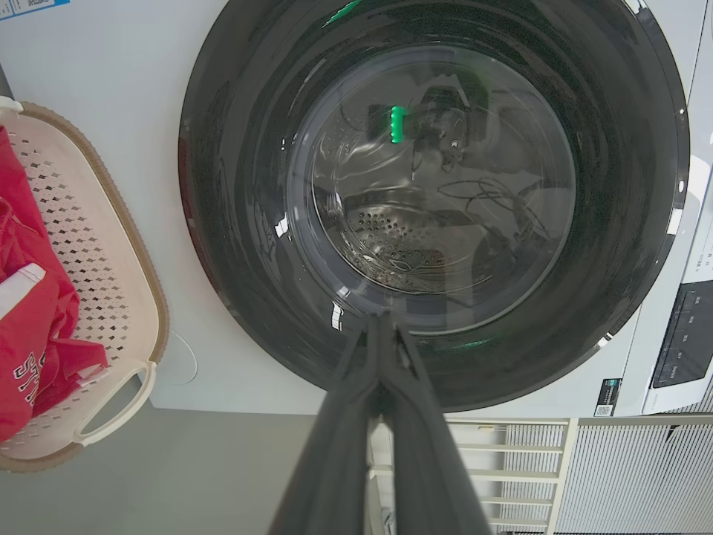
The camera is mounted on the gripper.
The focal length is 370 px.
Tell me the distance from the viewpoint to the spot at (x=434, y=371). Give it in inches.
About 15.8 inches
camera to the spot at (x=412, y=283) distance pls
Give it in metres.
About 0.405 metres
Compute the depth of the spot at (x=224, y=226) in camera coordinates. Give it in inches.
About 14.2 inches
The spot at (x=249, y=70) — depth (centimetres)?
About 30.2 centimetres
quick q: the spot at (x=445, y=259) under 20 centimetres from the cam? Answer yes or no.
No
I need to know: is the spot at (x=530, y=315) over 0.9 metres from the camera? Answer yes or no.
No
